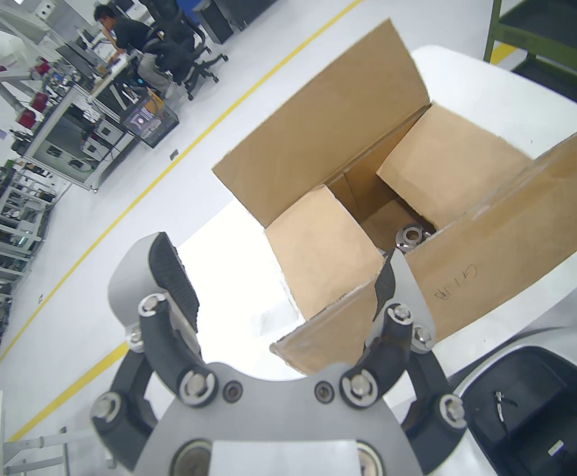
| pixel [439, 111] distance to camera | 27.8 centimeters |
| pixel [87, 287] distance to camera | 211.1 centimeters |
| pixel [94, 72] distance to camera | 218.6 centimeters |
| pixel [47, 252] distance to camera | 315.1 centimeters |
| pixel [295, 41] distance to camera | 199.0 centimeters |
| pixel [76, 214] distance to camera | 301.4 centimeters |
